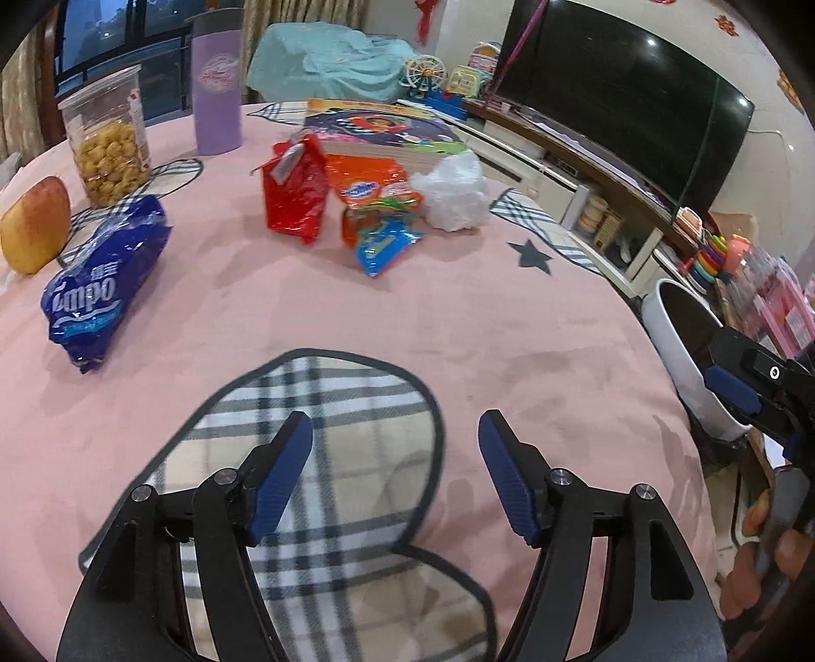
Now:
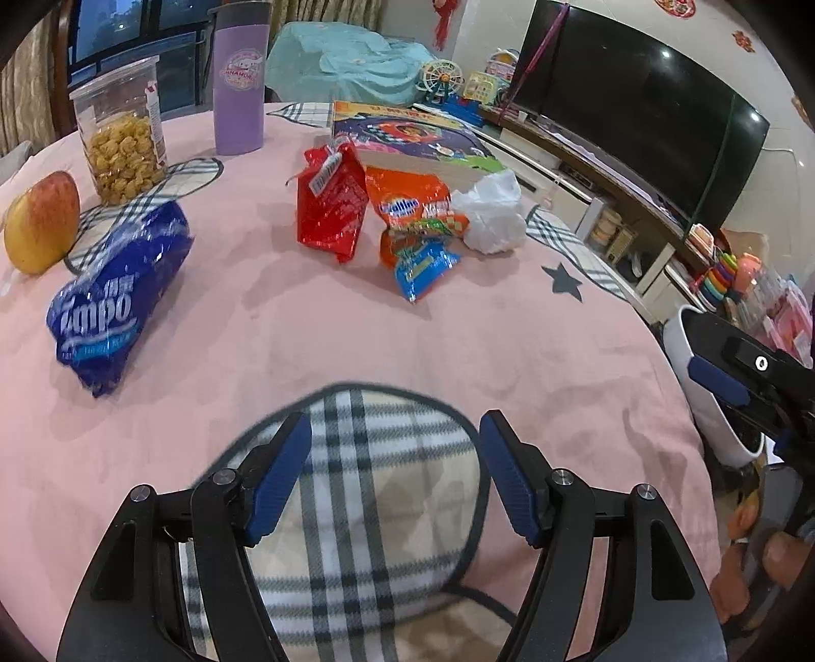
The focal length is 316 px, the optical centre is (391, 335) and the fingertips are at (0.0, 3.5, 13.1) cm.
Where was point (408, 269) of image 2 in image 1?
[369, 247]
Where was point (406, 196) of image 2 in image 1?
[365, 180]
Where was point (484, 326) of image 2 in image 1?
[444, 298]
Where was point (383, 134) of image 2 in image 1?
[352, 126]
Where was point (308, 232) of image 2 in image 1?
[276, 219]
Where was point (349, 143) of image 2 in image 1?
[311, 134]
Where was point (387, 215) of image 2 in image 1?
[346, 197]
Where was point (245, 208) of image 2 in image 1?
[220, 201]
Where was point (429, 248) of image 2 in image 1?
[390, 227]
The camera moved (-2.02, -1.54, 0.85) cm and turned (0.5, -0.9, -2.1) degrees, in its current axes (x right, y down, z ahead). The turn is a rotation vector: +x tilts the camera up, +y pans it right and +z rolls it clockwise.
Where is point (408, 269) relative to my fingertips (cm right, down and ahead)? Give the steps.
Same point in image 1: (369, 247)
Lens distortion: small
Corrected for the turn = (369, 247) rotated by (-0.5, 0.9, 2.1) degrees = (377, 249)
Disparity in x = 377 - 408 = -31 px
Pixels from centre = 377 - 391 = -14 px
Depth = (focal length · move right - pixels from centre · move ahead) / disparity = (316 · (-2.02) - (-14) · 0.85) / (-31) = (-638.32 - (-11.9)) / (-31) = -626.42 / (-31) = 20.2 cm
Right of the camera = (x - centre x) · depth / focal length = (408 - 391) · 20.2 / 316 = 1.1 cm
Down from the camera = (y - centre y) · depth / focal length = (269 - 335) · 20.2 / 316 = -4.2 cm
From the fingertips = (right, down, depth) - fingertips = (1.1, -4.2, 20.2) - (0.0, 3.5, 13.1) = (1.1, -7.7, 7.1) cm
If I closed now, would that point be between the fingertips? no
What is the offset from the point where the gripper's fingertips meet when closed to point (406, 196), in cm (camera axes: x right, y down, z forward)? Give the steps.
Same point in image 1: (365, 180)
Lens distortion: too large to triangulate
Depth ≈ 18.5 cm
Right of the camera ≈ 0.9 cm
Down from the camera ≈ -8.7 cm
From the fingertips = (right, down, depth) - fingertips = (0.9, -8.7, 18.5) - (0.0, 3.5, 13.1) = (0.9, -12.2, 5.4) cm
If I closed now, would that point be between the fingertips? no
